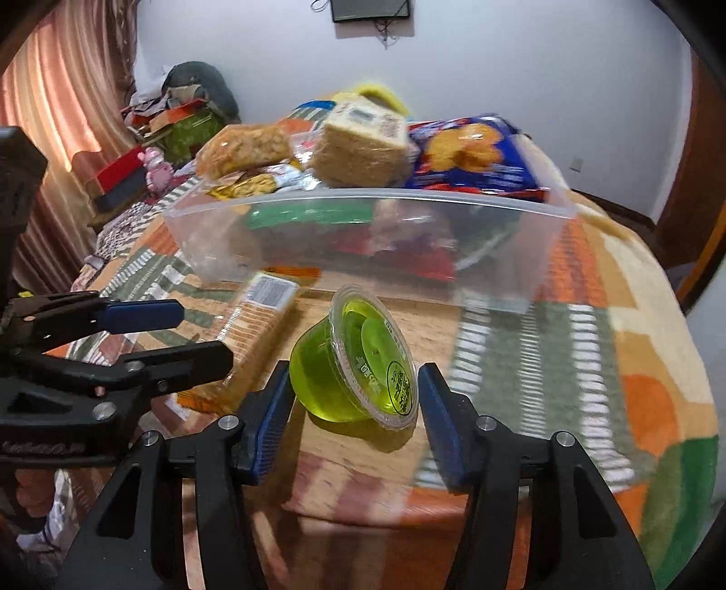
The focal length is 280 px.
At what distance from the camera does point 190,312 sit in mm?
192

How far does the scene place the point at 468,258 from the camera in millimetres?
125

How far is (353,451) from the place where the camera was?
3.98 inches

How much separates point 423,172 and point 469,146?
32 millimetres

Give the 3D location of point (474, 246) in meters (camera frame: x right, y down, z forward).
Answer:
(0.055, -0.025, 0.119)

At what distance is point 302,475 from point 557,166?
6.153 ft

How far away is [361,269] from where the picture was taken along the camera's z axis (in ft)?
0.50

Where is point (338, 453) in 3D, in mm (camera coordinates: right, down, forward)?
(-6, 61, 101)

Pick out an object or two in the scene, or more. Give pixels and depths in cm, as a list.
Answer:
- jelly cup (354,368): 8.4 cm
- blanket (590,345): 11.2 cm
- cracker pack (254,327): 13.6 cm

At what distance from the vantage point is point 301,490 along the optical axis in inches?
3.57

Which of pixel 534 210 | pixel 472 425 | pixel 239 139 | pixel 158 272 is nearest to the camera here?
pixel 472 425

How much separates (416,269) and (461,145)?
0.07 m

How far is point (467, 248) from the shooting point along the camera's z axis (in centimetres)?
12.0

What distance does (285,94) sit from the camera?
128.5 cm

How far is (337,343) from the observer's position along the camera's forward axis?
0.275ft

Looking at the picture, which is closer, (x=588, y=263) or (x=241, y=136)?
(x=588, y=263)

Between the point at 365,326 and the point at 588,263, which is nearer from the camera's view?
the point at 365,326

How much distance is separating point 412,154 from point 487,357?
0.411 ft
